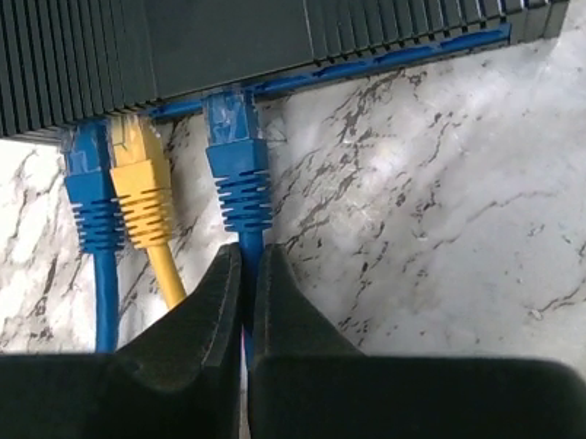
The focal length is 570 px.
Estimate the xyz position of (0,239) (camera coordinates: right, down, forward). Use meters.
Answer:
(-0.096, 0.007, 0.185)

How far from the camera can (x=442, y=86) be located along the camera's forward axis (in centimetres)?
13.8

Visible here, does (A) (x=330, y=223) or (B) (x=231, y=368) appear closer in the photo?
(B) (x=231, y=368)

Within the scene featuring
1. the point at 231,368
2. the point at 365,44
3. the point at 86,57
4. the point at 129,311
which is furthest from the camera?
the point at 129,311

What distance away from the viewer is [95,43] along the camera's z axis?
136 millimetres

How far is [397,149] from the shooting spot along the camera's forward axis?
0.142 meters

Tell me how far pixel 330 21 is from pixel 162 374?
3.17 inches

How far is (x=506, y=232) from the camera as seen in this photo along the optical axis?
13.6cm

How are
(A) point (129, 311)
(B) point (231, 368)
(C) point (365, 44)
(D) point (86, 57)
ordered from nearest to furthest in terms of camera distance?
(B) point (231, 368), (C) point (365, 44), (D) point (86, 57), (A) point (129, 311)

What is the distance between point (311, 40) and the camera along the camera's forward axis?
120mm

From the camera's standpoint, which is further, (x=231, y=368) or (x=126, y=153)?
(x=126, y=153)

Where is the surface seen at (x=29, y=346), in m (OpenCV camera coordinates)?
(-0.085, 0.041, 0.184)

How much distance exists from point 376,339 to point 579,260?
0.169 feet

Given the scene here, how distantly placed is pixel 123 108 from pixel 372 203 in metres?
0.066

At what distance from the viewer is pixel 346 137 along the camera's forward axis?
14.6cm

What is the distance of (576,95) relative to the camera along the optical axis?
0.129 meters

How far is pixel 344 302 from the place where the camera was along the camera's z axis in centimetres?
15.0

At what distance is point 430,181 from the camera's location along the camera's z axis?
14.0 cm

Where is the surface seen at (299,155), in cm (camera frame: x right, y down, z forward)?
(0.2, -1.7, 15.0)

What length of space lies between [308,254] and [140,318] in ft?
0.184

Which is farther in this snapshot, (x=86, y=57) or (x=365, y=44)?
(x=86, y=57)

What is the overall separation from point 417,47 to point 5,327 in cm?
15.6
